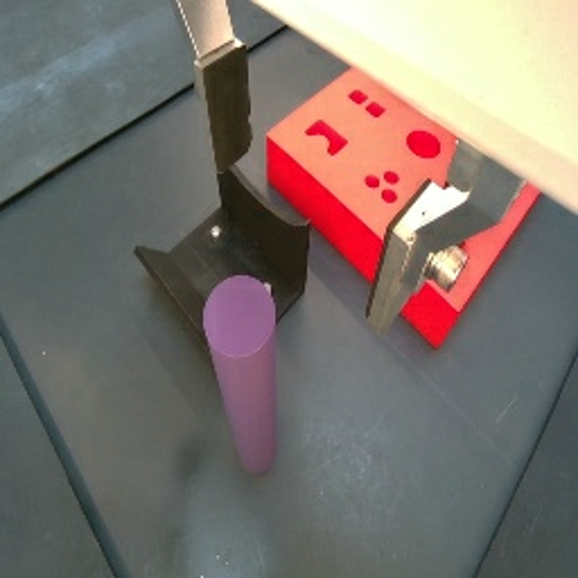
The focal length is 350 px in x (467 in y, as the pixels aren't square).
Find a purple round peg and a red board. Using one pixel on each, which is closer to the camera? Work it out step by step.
Purple round peg: pixel (240, 312), depth ≈ 15.9 cm
Red board: pixel (353, 156), depth ≈ 35.5 cm
Compare the depths: 15.9 < 35.5
Answer: purple round peg
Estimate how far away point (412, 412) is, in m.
0.29
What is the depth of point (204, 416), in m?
0.29
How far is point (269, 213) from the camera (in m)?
0.31
